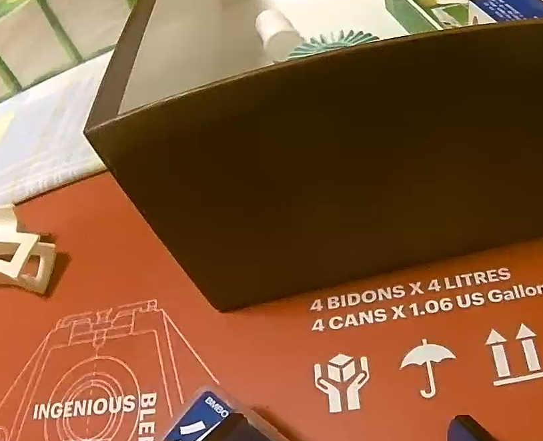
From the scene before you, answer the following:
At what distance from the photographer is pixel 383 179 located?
17.4 cm

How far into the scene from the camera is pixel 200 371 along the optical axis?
8.58 inches

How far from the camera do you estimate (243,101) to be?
14.6 cm

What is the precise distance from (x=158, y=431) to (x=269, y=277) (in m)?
0.09

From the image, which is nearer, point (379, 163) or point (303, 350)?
point (379, 163)

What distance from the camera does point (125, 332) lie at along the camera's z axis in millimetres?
246

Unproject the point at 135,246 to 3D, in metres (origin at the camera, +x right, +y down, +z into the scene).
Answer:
(-0.079, 0.013, 0.284)

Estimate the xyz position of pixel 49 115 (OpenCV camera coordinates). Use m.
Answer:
(-0.207, -0.103, 0.427)

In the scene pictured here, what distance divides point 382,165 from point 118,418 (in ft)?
0.54

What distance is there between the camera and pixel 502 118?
0.15 m

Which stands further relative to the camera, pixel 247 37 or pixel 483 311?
pixel 247 37

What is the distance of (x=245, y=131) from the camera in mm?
154

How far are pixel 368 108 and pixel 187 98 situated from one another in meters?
0.06

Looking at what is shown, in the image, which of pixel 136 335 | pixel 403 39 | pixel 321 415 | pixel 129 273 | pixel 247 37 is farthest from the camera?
pixel 247 37

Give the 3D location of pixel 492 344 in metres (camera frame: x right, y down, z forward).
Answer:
(0.090, 0.049, 0.185)

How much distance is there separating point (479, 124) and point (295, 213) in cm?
7.3

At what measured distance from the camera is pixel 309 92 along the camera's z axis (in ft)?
0.47

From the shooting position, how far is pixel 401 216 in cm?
19.0

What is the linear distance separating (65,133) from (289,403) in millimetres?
309

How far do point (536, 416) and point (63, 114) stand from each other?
425mm

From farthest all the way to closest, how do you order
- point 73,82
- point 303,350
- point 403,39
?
point 73,82 > point 303,350 > point 403,39

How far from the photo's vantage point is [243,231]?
7.50 inches

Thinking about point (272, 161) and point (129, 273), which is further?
point (129, 273)
